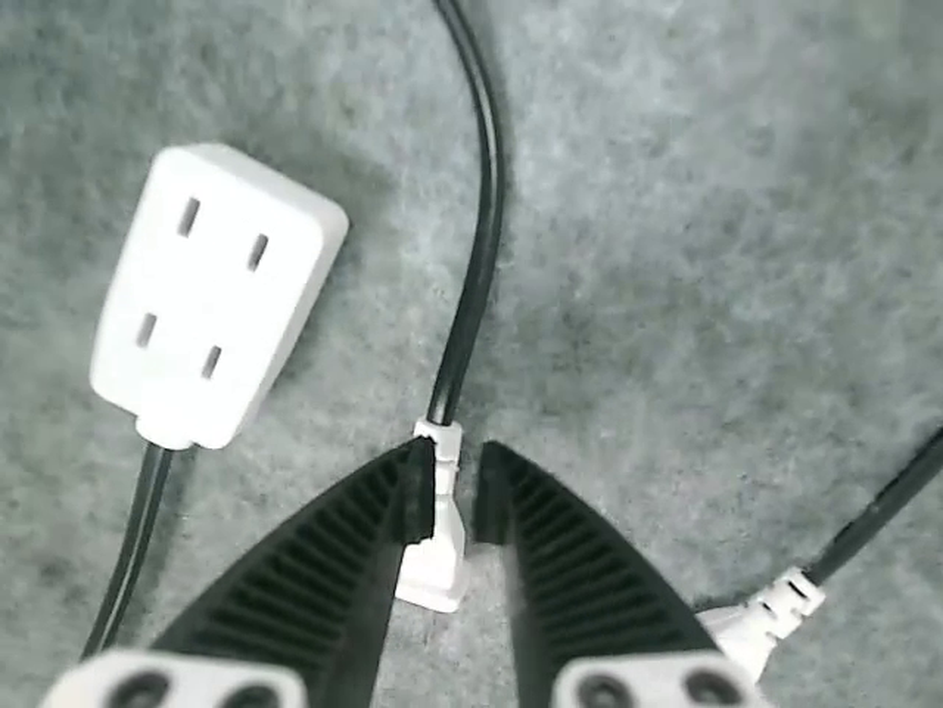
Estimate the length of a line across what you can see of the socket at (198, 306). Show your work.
Physical span ≈ 6.0 cm
Edges: (140, 433), (264, 165)
Apparent span = sqrt((264 - 140)^2 + (433 - 165)^2) = 295 px
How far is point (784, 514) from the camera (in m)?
0.15
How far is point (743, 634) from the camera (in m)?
0.16
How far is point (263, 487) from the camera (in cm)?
15.6
